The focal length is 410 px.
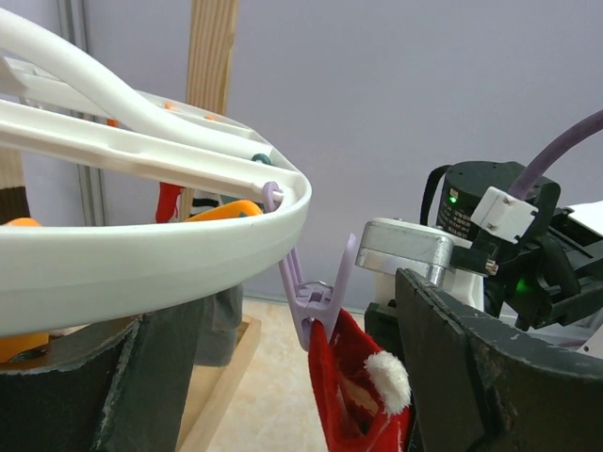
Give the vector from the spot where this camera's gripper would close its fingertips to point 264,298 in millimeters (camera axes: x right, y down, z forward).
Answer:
(-70, 120, 627)

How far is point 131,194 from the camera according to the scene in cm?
76.3

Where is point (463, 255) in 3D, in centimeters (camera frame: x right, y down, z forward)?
(8.1, 1.5, 20.4)

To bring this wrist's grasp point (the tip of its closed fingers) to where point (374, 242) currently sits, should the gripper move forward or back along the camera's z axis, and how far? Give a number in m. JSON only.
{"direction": "forward", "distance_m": 0.046}

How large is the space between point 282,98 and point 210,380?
1.482ft

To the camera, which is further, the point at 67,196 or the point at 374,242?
the point at 67,196

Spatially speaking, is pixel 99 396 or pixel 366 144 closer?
pixel 99 396

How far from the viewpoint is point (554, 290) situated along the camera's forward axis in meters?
0.280

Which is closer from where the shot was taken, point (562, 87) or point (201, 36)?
point (201, 36)

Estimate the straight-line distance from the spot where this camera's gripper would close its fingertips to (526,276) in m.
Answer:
0.218

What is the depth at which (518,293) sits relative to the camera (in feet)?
0.984

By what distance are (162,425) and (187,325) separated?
2.9cm

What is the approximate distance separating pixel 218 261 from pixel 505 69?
66.5 centimetres

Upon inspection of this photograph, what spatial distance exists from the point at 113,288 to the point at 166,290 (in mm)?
13

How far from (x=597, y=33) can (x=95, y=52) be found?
764mm

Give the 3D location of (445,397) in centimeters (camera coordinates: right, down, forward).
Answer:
(3.4, 4.1, 9.7)

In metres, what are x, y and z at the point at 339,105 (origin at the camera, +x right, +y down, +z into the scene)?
(0.062, -0.196, 0.664)

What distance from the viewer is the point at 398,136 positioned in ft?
2.242

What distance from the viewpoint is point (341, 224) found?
770 mm

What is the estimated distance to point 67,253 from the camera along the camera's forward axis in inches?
3.08

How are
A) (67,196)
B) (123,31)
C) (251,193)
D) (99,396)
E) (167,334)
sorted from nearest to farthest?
(99,396), (167,334), (251,193), (123,31), (67,196)

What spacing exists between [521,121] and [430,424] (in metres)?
0.679

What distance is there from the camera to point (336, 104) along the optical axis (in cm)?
66.4

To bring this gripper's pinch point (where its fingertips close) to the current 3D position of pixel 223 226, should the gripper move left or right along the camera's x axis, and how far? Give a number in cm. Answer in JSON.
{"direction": "left", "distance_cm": 1.9}

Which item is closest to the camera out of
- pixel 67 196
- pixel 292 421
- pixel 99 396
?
pixel 99 396

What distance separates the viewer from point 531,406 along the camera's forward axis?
6.1cm

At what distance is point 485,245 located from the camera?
220 mm
